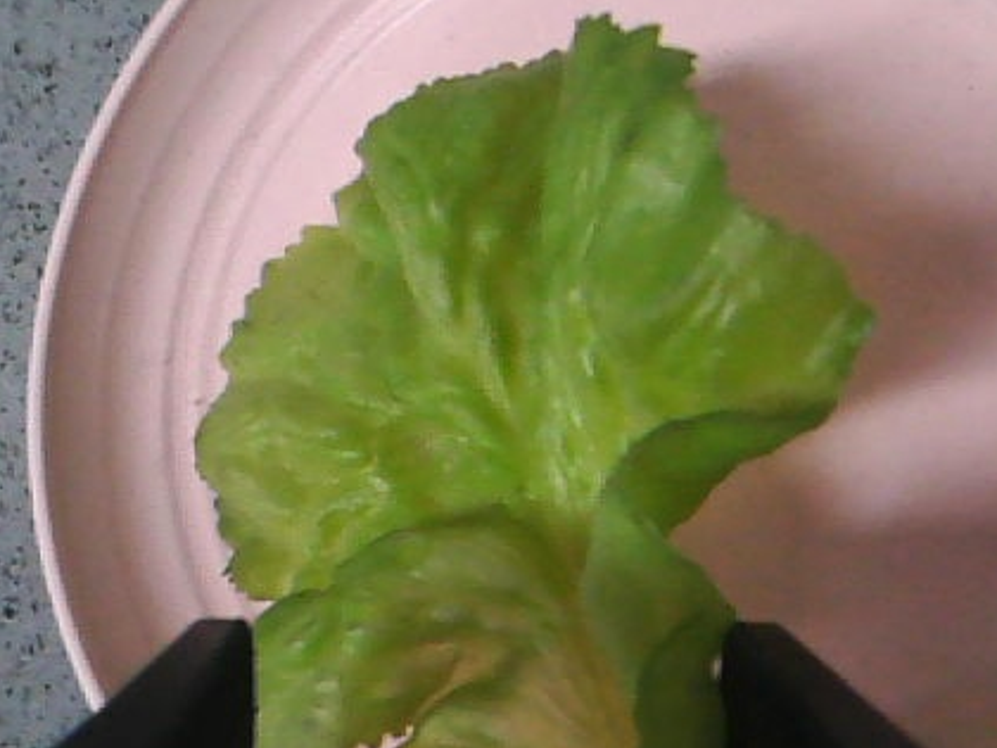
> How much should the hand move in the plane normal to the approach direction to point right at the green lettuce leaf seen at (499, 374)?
1 millimetre right, 24 millimetres up
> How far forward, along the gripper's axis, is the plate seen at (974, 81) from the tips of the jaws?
Approximately 75 millimetres
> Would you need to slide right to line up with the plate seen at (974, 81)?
Yes
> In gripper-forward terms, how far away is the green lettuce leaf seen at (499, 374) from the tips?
Approximately 34 millimetres
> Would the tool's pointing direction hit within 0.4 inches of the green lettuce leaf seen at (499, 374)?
No
